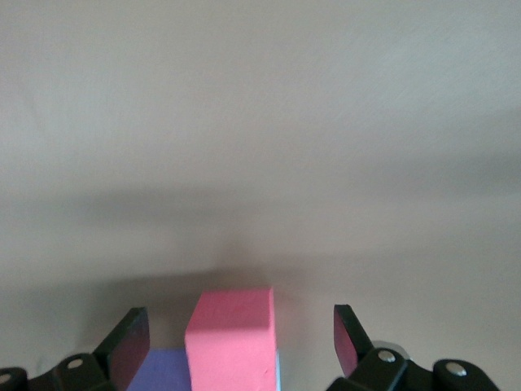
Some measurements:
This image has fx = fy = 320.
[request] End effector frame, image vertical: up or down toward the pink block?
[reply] Down
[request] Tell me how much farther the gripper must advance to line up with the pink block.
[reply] Approximately 3.5 centimeters
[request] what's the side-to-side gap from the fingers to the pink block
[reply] Left 0.9 centimeters
